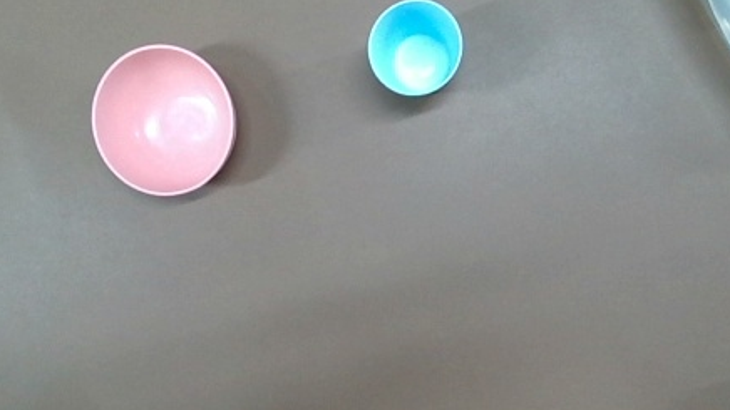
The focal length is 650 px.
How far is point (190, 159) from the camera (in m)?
0.63
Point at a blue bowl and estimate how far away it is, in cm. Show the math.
Location: (416, 39)
Edge pixels: (381, 81), (449, 12)
Span in pixels = √((449 - 381)² + (81 - 12)²) = 97 px
Actual span ≈ 8.3 cm
Depth = focal length × actual span / span in pixels = 650 × 8.3 / 97 = 55.6 cm
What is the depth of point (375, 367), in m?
0.65
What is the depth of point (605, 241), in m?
0.61
